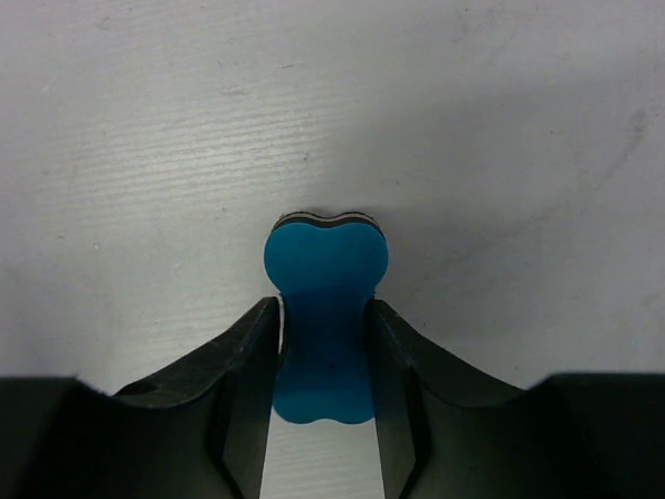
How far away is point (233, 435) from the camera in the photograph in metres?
0.081

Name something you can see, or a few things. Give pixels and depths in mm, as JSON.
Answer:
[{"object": "eraser", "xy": [325, 316], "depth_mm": 138}]

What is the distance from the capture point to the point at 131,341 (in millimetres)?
179

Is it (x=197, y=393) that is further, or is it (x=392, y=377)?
(x=392, y=377)

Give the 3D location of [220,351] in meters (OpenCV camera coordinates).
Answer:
(-0.024, 0.022, 0.095)

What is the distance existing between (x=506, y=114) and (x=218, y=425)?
0.139 meters

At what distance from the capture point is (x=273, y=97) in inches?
6.18

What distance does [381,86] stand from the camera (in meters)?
0.155

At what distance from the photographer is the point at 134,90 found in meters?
0.158

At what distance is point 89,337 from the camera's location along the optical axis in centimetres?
17.9

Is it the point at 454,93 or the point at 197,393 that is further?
the point at 454,93

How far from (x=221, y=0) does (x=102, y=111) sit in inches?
2.35

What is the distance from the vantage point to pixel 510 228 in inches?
6.44

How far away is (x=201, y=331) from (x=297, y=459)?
69mm

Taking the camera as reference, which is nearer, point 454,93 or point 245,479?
point 245,479

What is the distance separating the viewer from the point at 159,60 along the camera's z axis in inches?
6.13

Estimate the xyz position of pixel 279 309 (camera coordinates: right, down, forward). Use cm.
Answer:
(-1.9, 2.1, 15.7)

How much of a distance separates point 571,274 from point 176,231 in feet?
0.496
